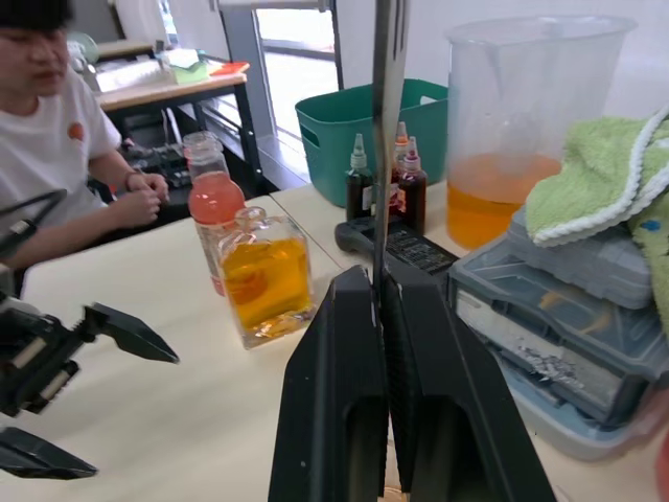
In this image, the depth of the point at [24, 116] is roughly 34.9 inches.
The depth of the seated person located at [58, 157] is 38.2 inches.
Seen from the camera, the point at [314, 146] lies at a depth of 25.5 inches.
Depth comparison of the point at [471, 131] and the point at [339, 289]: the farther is the point at [471, 131].
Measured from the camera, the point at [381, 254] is 3.4 inches away.
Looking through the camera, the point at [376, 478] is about 2.5 inches away.
